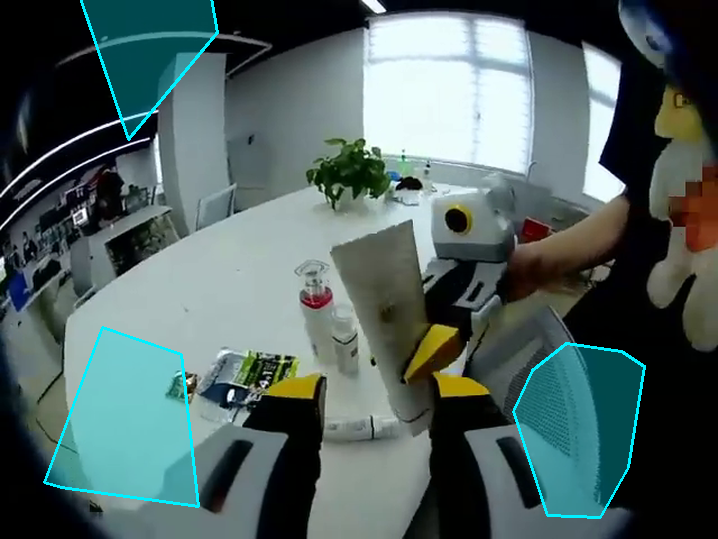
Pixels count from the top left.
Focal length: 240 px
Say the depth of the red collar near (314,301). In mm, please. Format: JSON {"answer_mm": 306}
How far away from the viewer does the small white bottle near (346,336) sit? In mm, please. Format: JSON {"answer_mm": 299}
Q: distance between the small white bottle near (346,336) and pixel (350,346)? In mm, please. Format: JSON {"answer_mm": 21}
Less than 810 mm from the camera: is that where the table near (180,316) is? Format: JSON {"answer": true}
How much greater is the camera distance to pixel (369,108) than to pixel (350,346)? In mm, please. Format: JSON {"answer_mm": 1859}
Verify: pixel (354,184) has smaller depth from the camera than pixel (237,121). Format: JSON {"answer": true}
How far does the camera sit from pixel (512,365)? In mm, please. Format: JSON {"answer_mm": 274}
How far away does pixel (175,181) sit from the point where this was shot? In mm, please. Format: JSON {"answer_mm": 1950}
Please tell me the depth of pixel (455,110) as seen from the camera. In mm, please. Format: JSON {"answer_mm": 1850}
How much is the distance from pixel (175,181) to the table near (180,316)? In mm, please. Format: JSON {"answer_mm": 2562}
